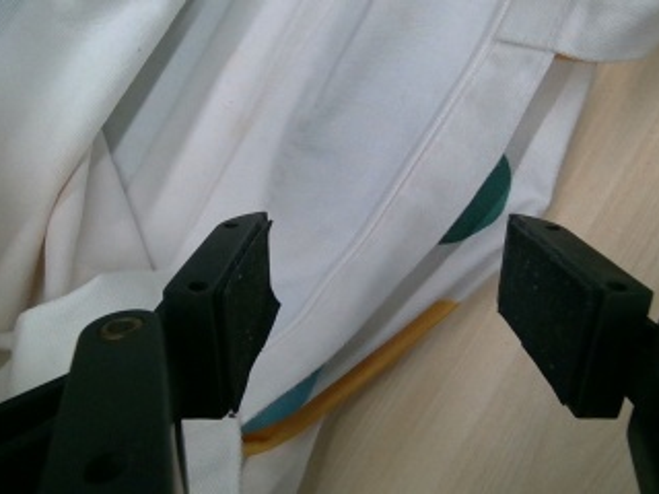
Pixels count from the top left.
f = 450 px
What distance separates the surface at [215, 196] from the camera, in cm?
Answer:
20.0
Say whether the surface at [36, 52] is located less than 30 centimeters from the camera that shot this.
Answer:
yes
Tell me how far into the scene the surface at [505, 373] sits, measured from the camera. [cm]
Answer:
17.9
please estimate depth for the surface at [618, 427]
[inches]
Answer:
6.7
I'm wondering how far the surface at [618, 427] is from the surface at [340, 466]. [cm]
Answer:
11.4
